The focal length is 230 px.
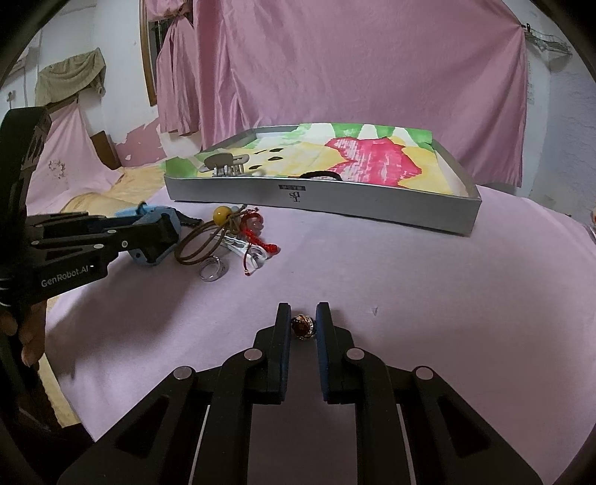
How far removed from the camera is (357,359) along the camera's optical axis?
0.073 m

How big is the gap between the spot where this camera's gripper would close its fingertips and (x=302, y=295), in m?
0.015

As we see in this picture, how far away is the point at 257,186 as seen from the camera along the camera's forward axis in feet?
0.656

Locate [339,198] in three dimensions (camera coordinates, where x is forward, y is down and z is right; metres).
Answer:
(0.183, -0.044, 0.033)

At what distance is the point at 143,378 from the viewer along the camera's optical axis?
0.323 ft

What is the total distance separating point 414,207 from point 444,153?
0.179 meters

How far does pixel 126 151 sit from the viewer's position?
5.401ft

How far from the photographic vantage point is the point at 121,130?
1479mm

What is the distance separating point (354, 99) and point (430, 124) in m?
0.339

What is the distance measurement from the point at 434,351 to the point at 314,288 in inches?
3.31

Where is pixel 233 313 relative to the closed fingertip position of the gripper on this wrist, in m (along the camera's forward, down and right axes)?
(0.005, 0.001, -0.042)

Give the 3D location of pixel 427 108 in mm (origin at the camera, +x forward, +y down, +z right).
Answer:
(701, -594, 525)

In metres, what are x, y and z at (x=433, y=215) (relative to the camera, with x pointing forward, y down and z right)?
(0.164, -0.030, 0.109)

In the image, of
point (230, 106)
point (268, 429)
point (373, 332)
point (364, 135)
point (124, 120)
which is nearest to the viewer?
point (268, 429)

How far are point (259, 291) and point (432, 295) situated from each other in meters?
0.114

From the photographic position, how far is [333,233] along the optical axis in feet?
0.597

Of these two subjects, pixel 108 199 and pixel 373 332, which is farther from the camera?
pixel 108 199

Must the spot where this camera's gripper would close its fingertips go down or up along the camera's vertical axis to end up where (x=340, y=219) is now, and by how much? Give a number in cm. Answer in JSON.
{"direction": "up", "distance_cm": 6.5}

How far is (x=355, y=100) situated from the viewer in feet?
2.563

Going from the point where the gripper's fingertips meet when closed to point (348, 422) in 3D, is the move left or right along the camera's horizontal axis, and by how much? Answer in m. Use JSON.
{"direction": "right", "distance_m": 0.021}

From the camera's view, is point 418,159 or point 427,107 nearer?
point 418,159

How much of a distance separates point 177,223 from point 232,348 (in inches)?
5.10

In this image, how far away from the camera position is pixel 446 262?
5.86 inches

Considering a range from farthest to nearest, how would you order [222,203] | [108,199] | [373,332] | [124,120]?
[124,120] → [108,199] → [222,203] → [373,332]

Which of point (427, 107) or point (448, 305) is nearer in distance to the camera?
point (448, 305)

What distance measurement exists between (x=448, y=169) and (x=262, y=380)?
0.990 ft

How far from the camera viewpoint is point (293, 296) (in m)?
0.141
